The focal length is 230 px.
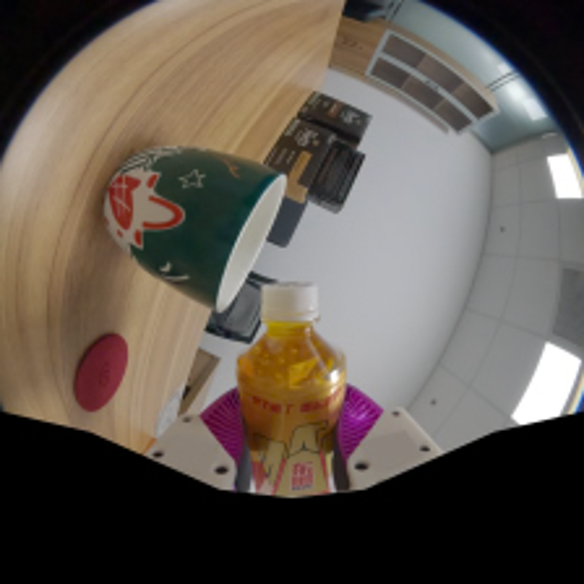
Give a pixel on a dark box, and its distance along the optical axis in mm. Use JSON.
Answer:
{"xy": [319, 147], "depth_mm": 376}

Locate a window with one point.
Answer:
(444, 66)

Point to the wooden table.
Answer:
[118,105]

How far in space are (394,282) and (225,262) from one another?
71.45 inches

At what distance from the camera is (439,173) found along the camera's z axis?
5.137ft

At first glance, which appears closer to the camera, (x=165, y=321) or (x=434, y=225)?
(x=165, y=321)

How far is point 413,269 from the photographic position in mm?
1686

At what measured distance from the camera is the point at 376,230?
163.6 centimetres

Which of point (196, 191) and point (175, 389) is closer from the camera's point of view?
point (196, 191)

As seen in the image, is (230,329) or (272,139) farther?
(230,329)

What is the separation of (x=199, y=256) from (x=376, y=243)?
173.8 centimetres

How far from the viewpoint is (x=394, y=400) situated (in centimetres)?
186.3

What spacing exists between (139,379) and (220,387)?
171.9 cm

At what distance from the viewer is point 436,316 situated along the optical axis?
1.754 meters

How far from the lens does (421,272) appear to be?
5.546ft

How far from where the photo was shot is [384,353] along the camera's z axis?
1779 millimetres

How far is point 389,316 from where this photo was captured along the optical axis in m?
1.734

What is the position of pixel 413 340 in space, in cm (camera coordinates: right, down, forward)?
(105.3, 43.5, 177.4)

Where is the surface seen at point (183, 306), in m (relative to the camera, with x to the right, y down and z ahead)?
(-0.180, 0.026, 0.344)

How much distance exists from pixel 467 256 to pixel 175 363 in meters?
2.353

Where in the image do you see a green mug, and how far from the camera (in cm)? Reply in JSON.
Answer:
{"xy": [189, 215], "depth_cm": 8.5}
